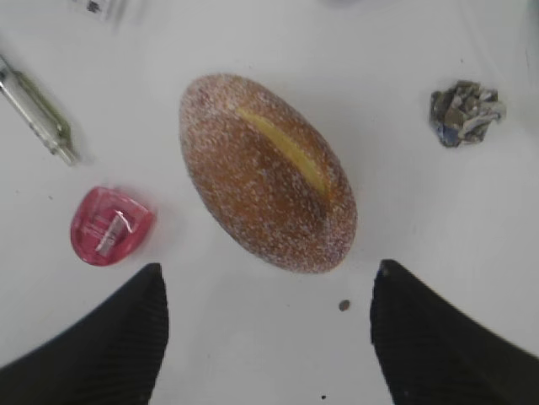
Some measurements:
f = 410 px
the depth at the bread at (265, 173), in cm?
17.2 centimeters.
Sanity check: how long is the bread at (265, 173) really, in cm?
11.2 centimeters.
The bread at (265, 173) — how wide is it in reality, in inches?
2.3 inches.
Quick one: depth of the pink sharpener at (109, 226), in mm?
224 millimeters.
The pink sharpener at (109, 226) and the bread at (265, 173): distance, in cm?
10.3 centimeters.
